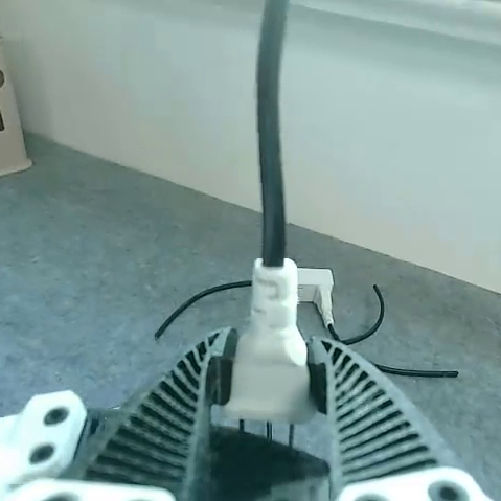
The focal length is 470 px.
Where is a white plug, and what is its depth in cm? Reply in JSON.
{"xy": [271, 374], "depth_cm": 11.4}
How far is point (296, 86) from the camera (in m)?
0.500
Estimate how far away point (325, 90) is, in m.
0.488
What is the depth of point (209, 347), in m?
0.110
